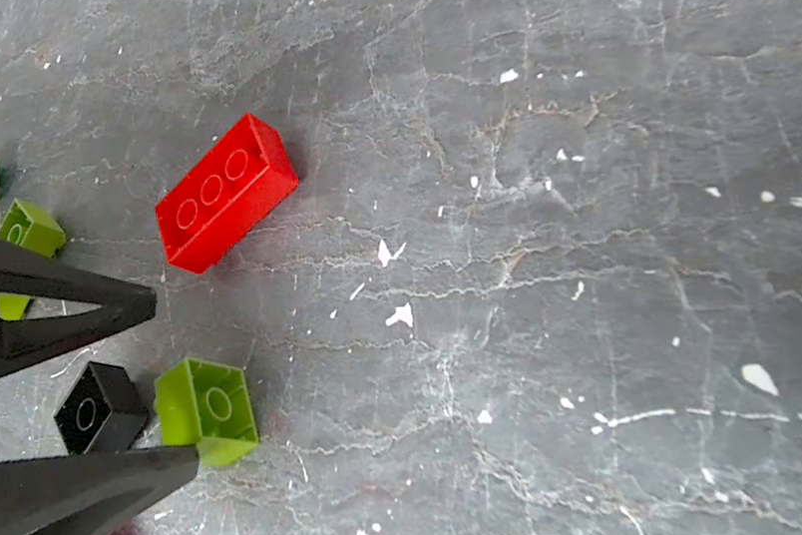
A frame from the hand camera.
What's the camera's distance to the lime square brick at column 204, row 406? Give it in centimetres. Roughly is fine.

It's 26 cm away.

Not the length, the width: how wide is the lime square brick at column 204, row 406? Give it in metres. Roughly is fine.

Just about 0.03 m.

